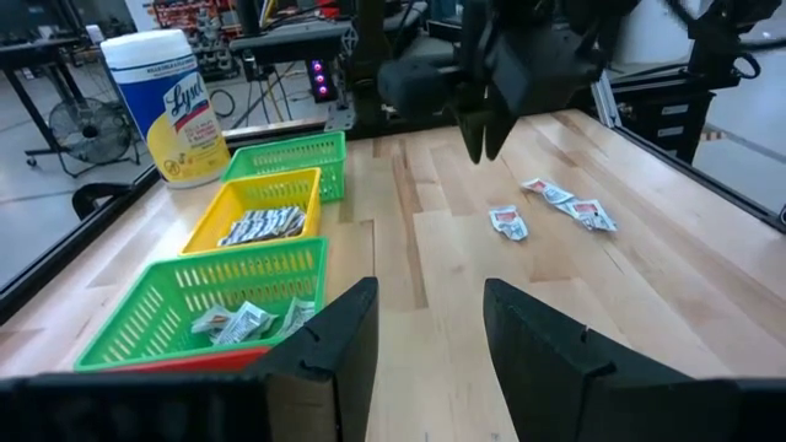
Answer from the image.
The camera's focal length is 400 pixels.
The forward offset of the bins at (262,225) from the gripper's fingertips along the tool axis is 30.2 cm.
The side-to-side move that centers the gripper on the bins at (262,225) is 15.5 cm left.
